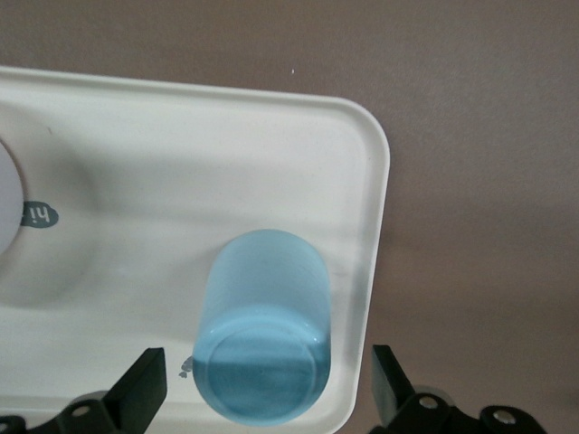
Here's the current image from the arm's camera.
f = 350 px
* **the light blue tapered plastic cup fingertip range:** 4 centimeters
